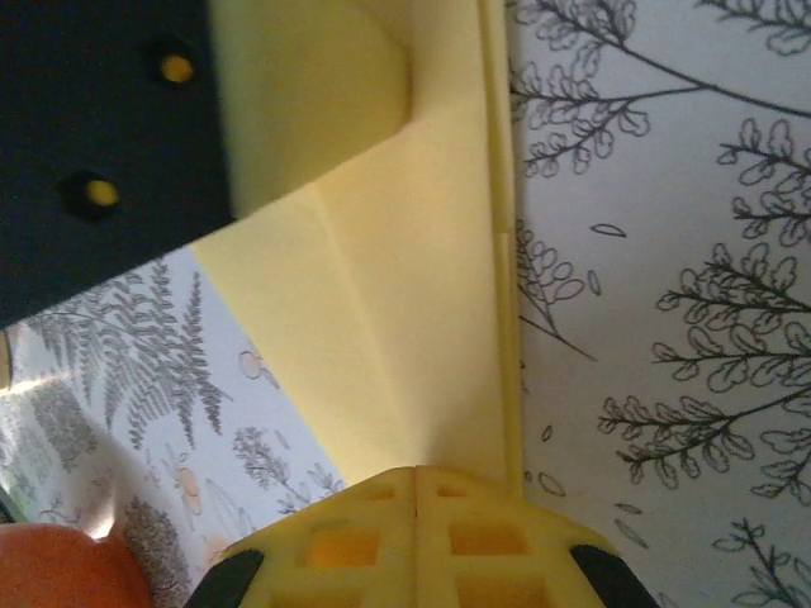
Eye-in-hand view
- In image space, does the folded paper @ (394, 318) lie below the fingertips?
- No.
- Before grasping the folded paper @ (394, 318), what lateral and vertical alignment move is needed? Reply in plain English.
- The gripper is lined up with the folded paper @ (394, 318) once it moves 0.4 centimeters to the left and 2.8 centimeters up.
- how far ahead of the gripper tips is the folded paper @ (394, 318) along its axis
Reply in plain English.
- Along the tool axis, the folded paper @ (394, 318) sits beyond the tool tip by 1.7 centimeters.
